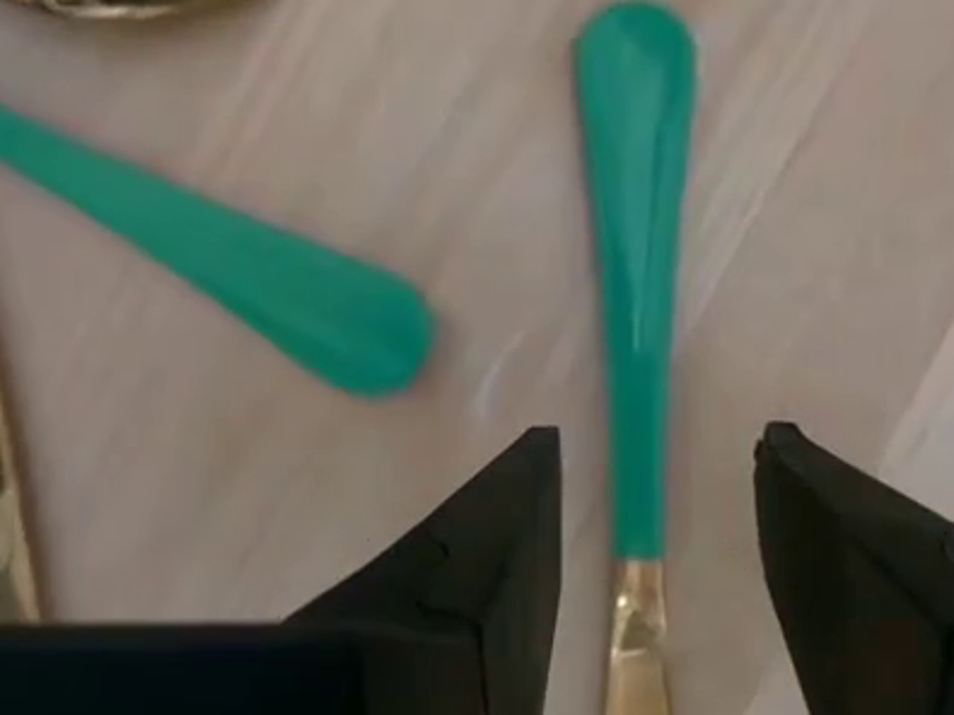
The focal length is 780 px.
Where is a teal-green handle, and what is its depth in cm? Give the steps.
Pixel: (636, 68)
Opposite edges: (637, 3), (637, 556)
Apparent size = 556 − 3 = 553 px
True size ≈ 9.8 cm
Depth = focal length × true size ÷ apparent size = 780 × 9.8 ÷ 553 = 13.8 cm
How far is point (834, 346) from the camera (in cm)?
14.8
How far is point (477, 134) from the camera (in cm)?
13.4
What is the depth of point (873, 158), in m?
0.149
